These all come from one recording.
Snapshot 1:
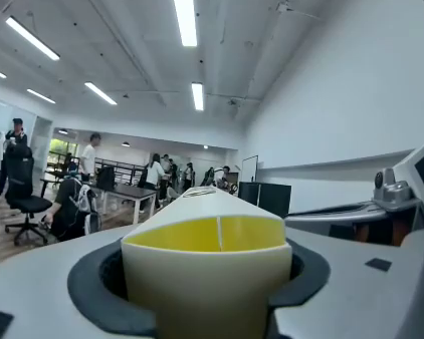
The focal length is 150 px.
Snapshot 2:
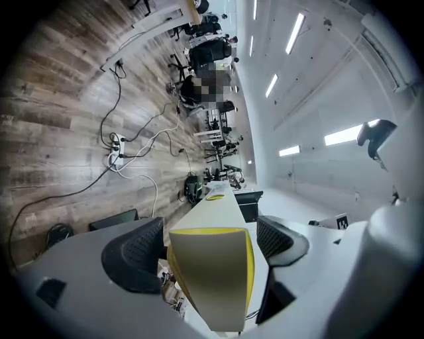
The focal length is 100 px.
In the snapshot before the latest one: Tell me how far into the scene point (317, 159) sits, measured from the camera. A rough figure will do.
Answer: 1.4 m
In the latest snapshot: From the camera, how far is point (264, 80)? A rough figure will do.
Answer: 3.9 m
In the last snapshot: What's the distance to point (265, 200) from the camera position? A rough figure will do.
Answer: 2.8 m
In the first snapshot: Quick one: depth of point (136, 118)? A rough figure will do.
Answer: 4.5 m
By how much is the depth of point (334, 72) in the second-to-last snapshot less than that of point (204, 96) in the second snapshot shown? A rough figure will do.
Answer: 0.7 m
